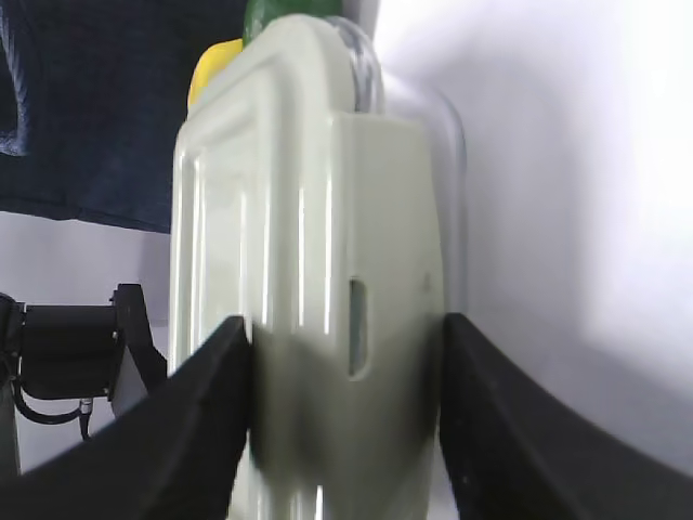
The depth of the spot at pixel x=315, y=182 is 9.9 centimetres.
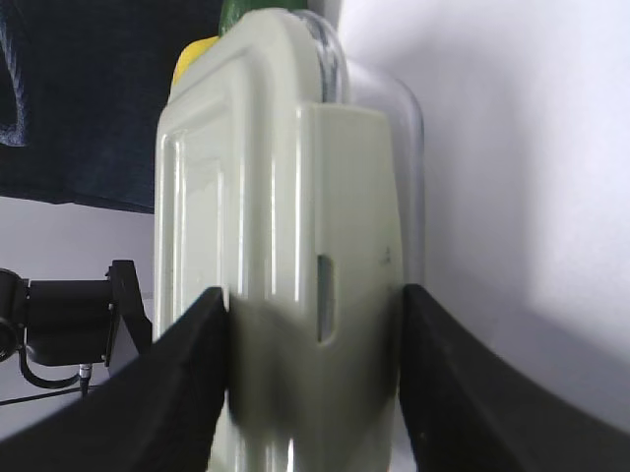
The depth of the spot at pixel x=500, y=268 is 11.8 centimetres.
